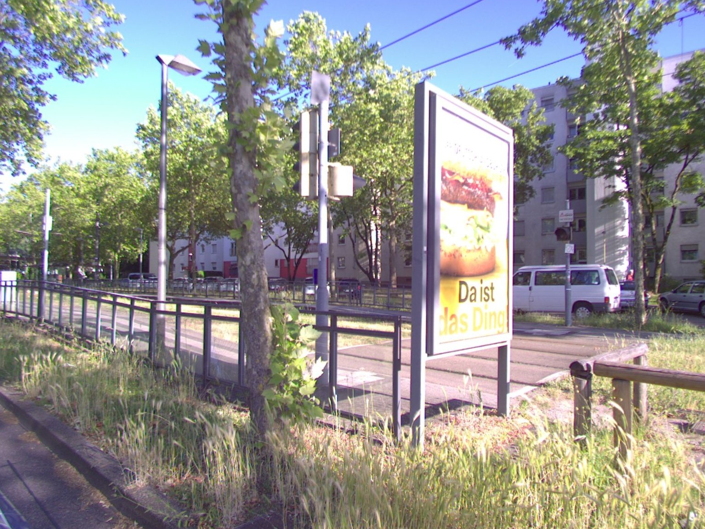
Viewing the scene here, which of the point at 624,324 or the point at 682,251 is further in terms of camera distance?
the point at 682,251

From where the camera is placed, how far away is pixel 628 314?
40.7 ft

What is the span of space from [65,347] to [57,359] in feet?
4.09

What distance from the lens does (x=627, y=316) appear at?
15085mm

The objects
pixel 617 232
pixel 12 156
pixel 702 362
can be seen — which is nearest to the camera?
pixel 702 362

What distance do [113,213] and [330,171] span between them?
1577 inches

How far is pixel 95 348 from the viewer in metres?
7.86

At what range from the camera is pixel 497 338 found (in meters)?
11.0

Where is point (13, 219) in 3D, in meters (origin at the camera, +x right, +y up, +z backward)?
(-39.83, 5.13, -54.25)

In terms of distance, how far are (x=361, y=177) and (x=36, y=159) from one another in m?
14.5

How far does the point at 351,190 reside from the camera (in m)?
5.83

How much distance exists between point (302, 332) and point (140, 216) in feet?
114

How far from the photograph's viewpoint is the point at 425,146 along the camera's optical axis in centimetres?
331

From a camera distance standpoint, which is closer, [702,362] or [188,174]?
[702,362]

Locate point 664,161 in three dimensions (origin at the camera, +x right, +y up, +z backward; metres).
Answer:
(17.61, 5.65, -25.96)

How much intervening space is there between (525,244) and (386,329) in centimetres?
3456

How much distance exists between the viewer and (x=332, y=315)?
3.89 meters

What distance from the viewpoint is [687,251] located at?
118 feet

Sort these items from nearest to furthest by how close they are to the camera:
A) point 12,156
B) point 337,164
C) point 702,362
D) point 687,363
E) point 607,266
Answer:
point 337,164
point 687,363
point 702,362
point 607,266
point 12,156

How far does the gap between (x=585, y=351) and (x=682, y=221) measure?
35.2 m

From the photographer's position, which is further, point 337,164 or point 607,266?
point 607,266

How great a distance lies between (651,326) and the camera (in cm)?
1195

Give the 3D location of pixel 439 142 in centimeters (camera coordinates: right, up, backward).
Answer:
(62, 84, -327)
